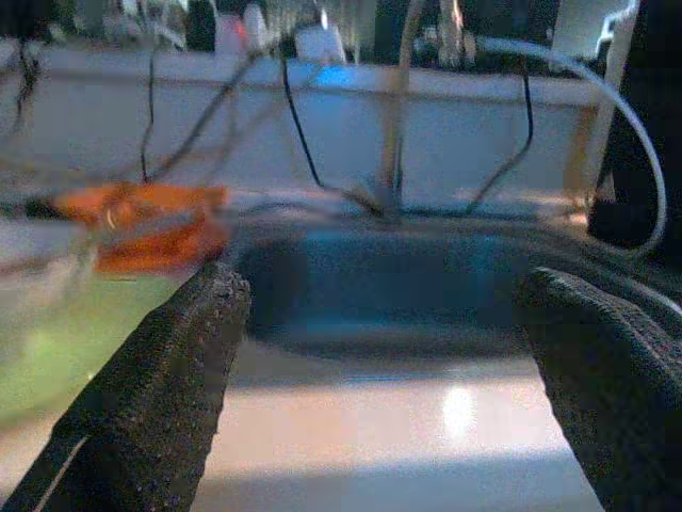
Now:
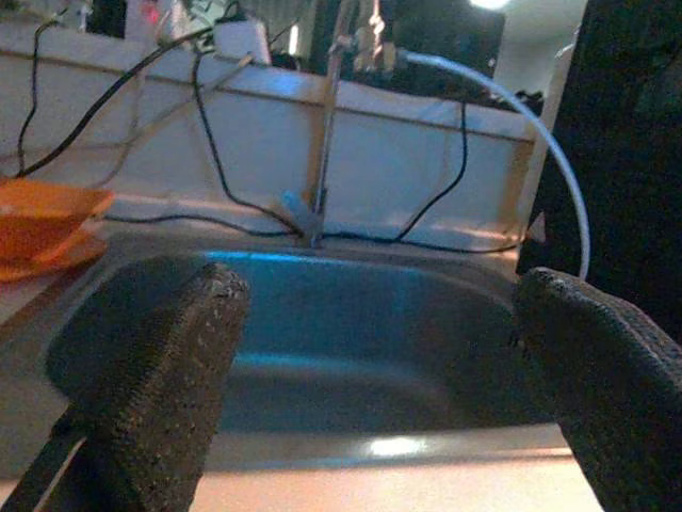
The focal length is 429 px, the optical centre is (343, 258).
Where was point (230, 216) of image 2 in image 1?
[318, 201]
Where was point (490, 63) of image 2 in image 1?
[548, 32]
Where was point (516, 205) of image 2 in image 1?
[582, 169]
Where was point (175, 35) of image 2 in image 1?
[262, 44]
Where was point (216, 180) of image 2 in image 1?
[303, 170]
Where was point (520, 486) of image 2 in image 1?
hidden
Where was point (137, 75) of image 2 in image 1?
[234, 84]
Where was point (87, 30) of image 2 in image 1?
[187, 50]
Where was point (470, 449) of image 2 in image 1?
hidden
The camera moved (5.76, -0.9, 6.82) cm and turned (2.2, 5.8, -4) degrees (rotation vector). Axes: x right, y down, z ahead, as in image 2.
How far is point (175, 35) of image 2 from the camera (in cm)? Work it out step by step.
Match in image 1: (262, 44)
Lens distortion: small
With the camera's turn undone = (262, 44) rotated by (-2.2, -5.8, 4) degrees = (233, 53)
Disparity in x = 233 − 175 = 58 px
Pixels from centre = 233 − 343 = -110 px
Depth = (focal length × move right − pixels from centre × move ahead) ÷ disparity = (429 × 5.76 − (-110) × 6.82) ÷ 58 = (2471.04 − (-750.2)) ÷ 58 = 3221.24 ÷ 58 = 55.5 cm
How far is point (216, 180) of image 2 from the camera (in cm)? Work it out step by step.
Match in image 1: (303, 170)
Lens distortion: small
With the camera's turn undone = (303, 170) rotated by (-2.2, -5.8, 4) degrees = (265, 182)
Disparity in x = 265 − 216 = 49 px
Pixels from centre = 265 − 343 = -78 px
Depth = (focal length × move right − pixels from centre × move ahead) ÷ disparity = (429 × 5.76 − (-78) × 6.82) ÷ 49 = (2471.04 − (-531.96)) ÷ 49 = 3003 ÷ 49 = 61.3 cm
